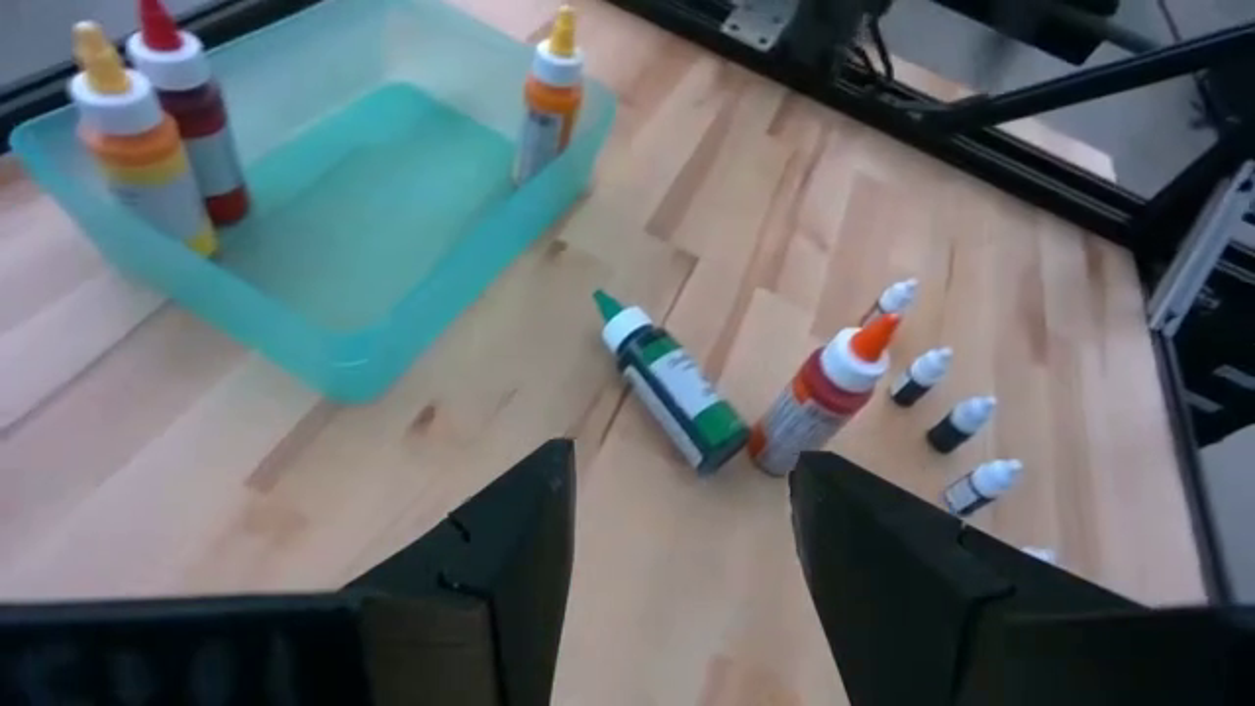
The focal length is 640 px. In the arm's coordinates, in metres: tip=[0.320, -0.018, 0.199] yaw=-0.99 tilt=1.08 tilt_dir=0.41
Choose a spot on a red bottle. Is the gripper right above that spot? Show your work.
Red bottle: at (163, 50)
Spot straight below the gripper: below the picture
Offset right in the picture ~ -0.200 m
Offset up in the picture ~ 0.224 m
Picture right, in the arm's axes = (cos(yaw), sin(yaw)) = (cos(-0.99), sin(-0.99)) = (0.549, -0.836)
Picture up, in the arm's axes = (-sin(yaw), cos(yaw)) = (0.836, 0.549)
Move = offset right * picture right + offset up * picture up = -0.200 * (0.549, -0.836) + 0.224 * (0.836, 0.549) = (0.077, 0.290) m
Target = tip + move = (0.320, -0.018) + (0.077, 0.290) = (0.397, 0.272) m
Length of the move = sqrt(0.077**2 + 0.290**2) = 0.300 m
Lined up (within 0.02 m)? 0.300 >= 0.02, so no
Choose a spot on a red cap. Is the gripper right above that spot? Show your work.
Red cap: at (873, 336)
Spot straight below the gripper: below the picture
Offset right in the picture ~ 0.120 m
Offset up in the picture ~ 0.128 m
Picture right, in the arm's axes = (cos(yaw), sin(yaw)) = (cos(-0.99), sin(-0.99)) = (0.549, -0.836)
Picture up, in the arm's axes = (-sin(yaw), cos(yaw)) = (0.836, 0.549)
Move = offset right * picture right + offset up * picture up = 0.120 * (0.549, -0.836) + 0.128 * (0.836, 0.549) = (0.173, -0.030) m
Target = tip + move = (0.320, -0.018) + (0.173, -0.030) = (0.493, -0.048) m
Length of the move = sqrt(0.173**2 + (-0.030)**2) = 0.176 m
Lined up (within 0.02 m)? 0.176 >= 0.02, so no
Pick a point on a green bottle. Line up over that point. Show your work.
Green bottle: at (699, 420)
Spot straight below the gripper: below the picture
Offset right in the picture ~ 0.071 m
Offset up in the picture ~ 0.126 m
Picture right, in the arm's axes = (cos(yaw), sin(yaw)) = (cos(-0.99), sin(-0.99)) = (0.549, -0.836)
Picture up, in the arm's axes = (-sin(yaw), cos(yaw)) = (0.836, 0.549)
Move = offset right * picture right + offset up * picture up = 0.071 * (0.549, -0.836) + 0.126 * (0.836, 0.549) = (0.144, 0.010) m
Target = tip + move = (0.320, -0.018) + (0.144, 0.010) = (0.464, -0.008) m
Length of the move = sqrt(0.144**2 + 0.010**2) = 0.144 m
Lined up before the move (within 0.02 m)? 0.144 >= 0.02, so no
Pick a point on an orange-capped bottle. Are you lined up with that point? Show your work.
Orange-capped bottle: at (555, 79)
Spot straight below the gripper: below the picture
Offset right in the picture ~ -0.031 m
Offset up in the picture ~ 0.298 m
Picture right, in the arm's axes = (cos(yaw), sin(yaw)) = (cos(-0.99), sin(-0.99)) = (0.549, -0.836)
Picture up, in the arm's axes = (-sin(yaw), cos(yaw)) = (0.836, 0.549)
Move = offset right * picture right + offset up * picture up = -0.031 * (0.549, -0.836) + 0.298 * (0.836, 0.549) = (0.232, 0.190) m
Target = tip + move = (0.320, -0.018) + (0.232, 0.190) = (0.552, 0.172) m
Length of the move = sqrt(0.232**2 + 0.190**2) = 0.300 m
Lined up (within 0.02 m)? 0.300 >= 0.02, so no
